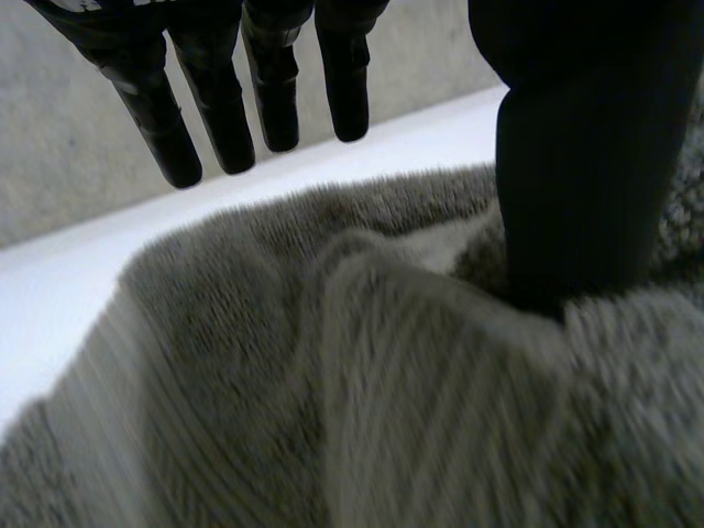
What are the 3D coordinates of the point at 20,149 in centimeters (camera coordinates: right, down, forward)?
(-40.7, -14.5, 52.3)

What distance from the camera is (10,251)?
533 millimetres

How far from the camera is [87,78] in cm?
53.3

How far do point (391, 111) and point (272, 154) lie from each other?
0.731 feet

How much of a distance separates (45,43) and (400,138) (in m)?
0.464

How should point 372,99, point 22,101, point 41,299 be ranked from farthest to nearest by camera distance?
point 372,99 > point 22,101 > point 41,299

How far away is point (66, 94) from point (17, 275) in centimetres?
23.1

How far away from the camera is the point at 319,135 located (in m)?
0.691

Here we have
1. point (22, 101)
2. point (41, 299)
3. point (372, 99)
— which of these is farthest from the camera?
point (372, 99)

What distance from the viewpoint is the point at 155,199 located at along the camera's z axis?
601 millimetres

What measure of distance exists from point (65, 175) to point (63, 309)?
236 millimetres

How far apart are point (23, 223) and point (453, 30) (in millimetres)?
723

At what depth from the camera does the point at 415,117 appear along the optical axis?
0.724 metres

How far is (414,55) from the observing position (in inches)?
28.63

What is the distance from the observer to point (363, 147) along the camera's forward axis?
2.112 ft

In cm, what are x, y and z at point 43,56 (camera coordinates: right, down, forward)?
(-36.8, -25.1, 50.9)

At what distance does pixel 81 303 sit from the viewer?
1.353 ft

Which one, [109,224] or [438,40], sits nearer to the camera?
[109,224]

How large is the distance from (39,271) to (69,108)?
21.1 cm

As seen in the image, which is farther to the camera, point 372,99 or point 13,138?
point 372,99

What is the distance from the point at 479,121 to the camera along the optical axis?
660mm

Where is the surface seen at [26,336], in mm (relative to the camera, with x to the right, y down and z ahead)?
(-286, 60, 375)

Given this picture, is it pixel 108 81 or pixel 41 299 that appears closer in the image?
pixel 41 299
